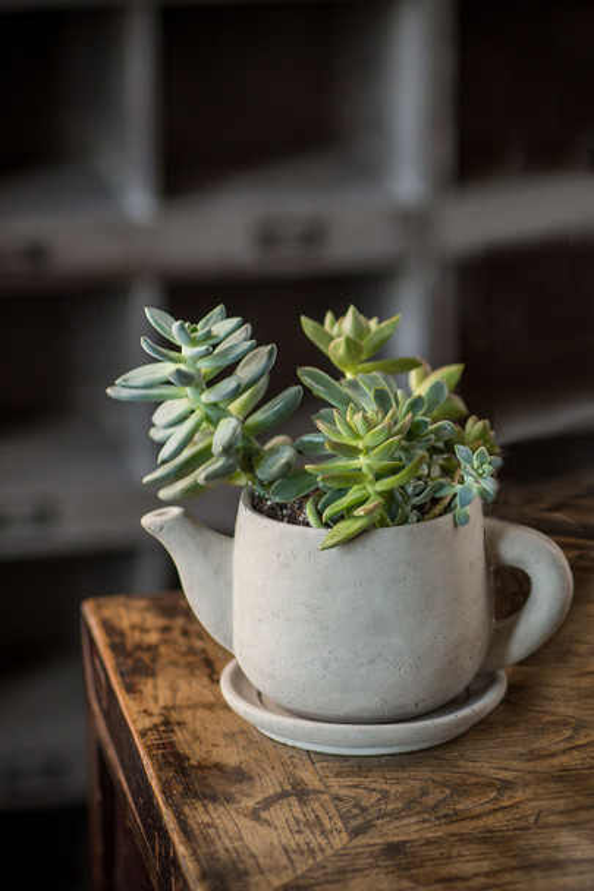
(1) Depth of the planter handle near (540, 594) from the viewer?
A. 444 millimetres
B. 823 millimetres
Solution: B
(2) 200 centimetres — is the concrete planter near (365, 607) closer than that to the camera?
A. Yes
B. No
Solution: A
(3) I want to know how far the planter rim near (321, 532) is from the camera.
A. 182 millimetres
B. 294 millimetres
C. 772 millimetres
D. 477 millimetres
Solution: C
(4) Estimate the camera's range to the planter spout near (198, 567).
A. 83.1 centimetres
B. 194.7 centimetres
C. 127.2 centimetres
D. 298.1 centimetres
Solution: A
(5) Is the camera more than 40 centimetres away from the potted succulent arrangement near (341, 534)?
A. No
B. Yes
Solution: B
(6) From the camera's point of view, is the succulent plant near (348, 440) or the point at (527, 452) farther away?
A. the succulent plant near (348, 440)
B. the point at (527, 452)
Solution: B
